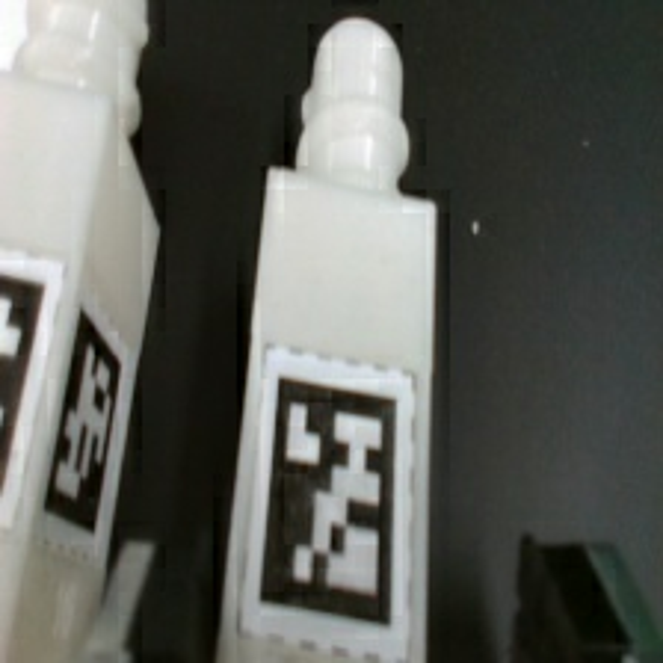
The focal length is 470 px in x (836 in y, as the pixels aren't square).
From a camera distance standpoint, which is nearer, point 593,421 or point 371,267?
point 371,267

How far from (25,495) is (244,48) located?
0.082m

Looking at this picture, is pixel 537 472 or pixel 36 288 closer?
pixel 36 288

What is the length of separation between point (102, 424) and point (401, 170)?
67 mm

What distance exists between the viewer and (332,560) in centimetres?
7.2

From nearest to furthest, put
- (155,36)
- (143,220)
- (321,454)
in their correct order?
(321,454), (143,220), (155,36)

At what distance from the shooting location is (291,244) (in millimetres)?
83

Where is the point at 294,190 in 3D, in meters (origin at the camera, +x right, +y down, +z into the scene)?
(-0.008, -0.014, 0.085)

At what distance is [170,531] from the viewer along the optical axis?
0.099m

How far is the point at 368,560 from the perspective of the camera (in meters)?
0.072

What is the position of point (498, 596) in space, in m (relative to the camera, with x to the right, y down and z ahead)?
(0.035, 0.033, 0.101)

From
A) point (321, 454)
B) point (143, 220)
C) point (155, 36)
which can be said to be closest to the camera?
point (321, 454)

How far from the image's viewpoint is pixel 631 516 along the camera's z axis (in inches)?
4.20

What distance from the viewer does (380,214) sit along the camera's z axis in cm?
8.5

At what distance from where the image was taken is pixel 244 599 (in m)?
0.070

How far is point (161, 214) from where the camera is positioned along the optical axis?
0.114 metres

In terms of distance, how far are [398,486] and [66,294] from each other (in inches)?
2.27

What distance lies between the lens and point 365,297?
3.20 inches

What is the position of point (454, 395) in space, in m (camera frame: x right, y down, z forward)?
(0.028, 0.009, 0.110)

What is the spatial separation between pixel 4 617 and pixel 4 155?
0.044m

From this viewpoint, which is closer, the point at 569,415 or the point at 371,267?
the point at 371,267
